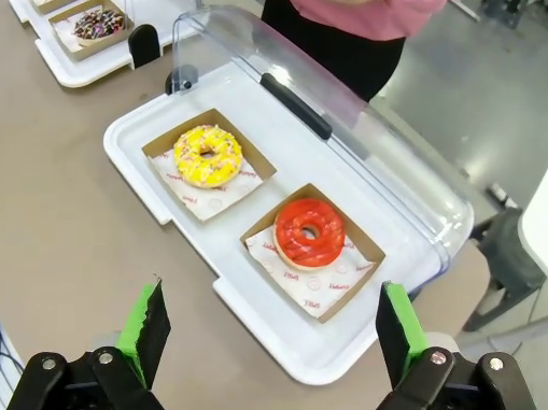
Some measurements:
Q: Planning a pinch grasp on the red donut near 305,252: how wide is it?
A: about 8.9 centimetres
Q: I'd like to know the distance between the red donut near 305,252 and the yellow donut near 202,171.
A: about 16.7 centimetres
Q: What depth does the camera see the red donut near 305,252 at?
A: about 46.8 centimetres
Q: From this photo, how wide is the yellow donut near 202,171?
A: about 9.2 centimetres
